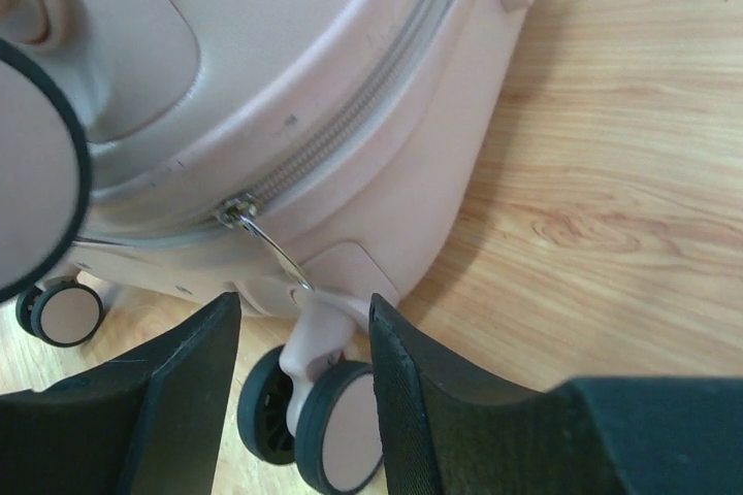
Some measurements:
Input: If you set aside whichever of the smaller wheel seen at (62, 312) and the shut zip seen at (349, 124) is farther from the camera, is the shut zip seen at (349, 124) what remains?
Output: yes
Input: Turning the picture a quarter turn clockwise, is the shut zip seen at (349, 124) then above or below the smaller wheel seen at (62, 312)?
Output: below
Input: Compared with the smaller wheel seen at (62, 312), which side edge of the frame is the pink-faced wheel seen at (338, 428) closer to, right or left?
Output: right
